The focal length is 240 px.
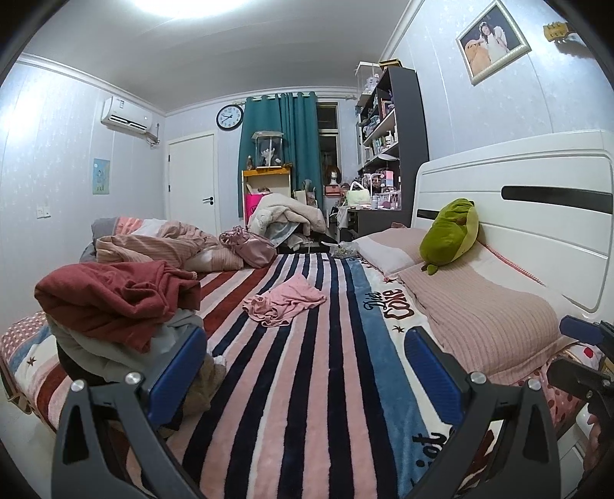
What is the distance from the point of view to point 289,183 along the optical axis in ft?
9.566

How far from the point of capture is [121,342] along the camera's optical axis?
0.176 metres

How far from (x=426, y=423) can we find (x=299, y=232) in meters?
1.929

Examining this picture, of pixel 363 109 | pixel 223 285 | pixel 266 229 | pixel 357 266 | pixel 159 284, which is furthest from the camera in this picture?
pixel 363 109

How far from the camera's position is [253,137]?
2.694 meters

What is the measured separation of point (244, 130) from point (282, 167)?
33.33 inches

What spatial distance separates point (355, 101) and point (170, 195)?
3.118 metres

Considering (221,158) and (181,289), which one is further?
(221,158)

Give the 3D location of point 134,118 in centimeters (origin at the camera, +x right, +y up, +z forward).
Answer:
(-219.6, 179.4, 199.1)

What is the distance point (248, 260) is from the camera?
1.203 meters

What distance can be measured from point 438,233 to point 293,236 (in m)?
1.444

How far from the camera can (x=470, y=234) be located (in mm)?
723

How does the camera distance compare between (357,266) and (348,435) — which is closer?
(348,435)

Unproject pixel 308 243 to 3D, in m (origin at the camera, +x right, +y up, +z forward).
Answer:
(0.022, 0.138, 2.090)

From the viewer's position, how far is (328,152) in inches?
120.37

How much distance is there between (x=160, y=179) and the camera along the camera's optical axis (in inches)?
118.18

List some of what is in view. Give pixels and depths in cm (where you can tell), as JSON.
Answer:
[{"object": "crumpled pink garment", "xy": [284, 304], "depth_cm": 73.2}, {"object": "white headboard", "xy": [537, 214]}]

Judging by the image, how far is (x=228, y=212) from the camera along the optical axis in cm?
318.1
